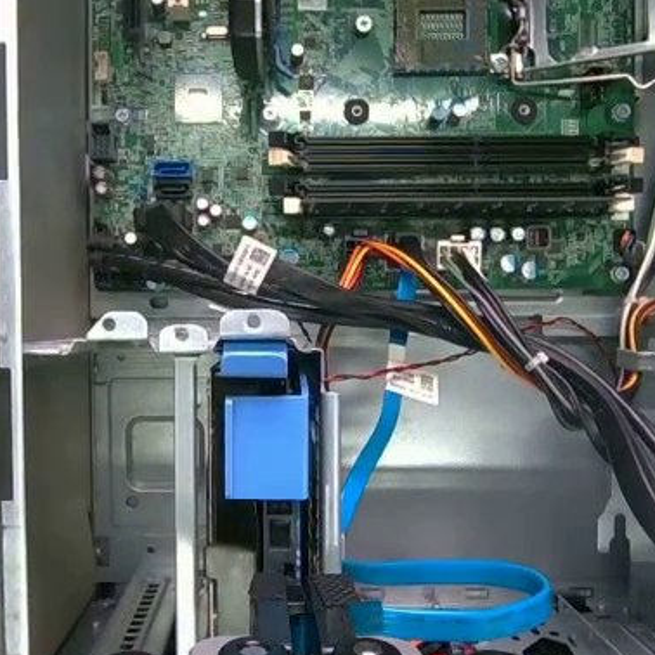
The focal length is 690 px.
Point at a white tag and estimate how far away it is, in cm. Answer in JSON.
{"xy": [252, 262], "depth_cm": 24.0}
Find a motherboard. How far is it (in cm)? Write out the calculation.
Location: (305, 89)
Opposite edges: (92, 104), (635, 104)
Apparent span = 635 - 92 = 543 px
True span: about 24.3 cm
Depth = focal length * true span / apparent span = 690 * 24.3 / 543 = 30.9 cm
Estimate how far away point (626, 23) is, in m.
0.302
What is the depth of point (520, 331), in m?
0.256
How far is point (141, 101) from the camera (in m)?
0.310
